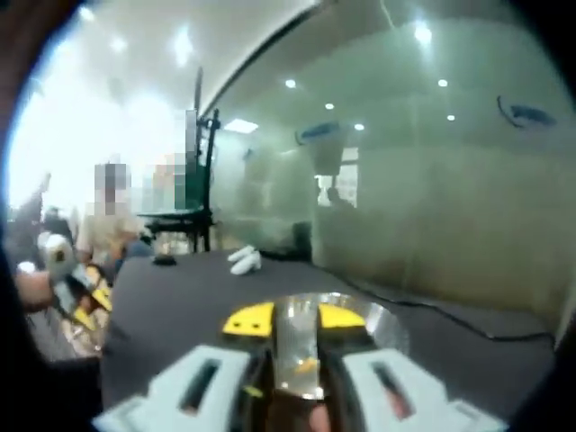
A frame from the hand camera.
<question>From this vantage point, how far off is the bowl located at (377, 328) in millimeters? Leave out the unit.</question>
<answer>210</answer>
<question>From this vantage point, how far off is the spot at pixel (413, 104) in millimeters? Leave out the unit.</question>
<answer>409</answer>
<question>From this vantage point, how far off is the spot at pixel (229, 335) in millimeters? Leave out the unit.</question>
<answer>66</answer>
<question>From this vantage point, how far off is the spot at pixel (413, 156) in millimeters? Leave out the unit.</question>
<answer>442</answer>
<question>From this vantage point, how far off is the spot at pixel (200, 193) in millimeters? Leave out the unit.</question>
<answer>899</answer>
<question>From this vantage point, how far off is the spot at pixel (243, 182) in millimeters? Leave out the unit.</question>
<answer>1254</answer>
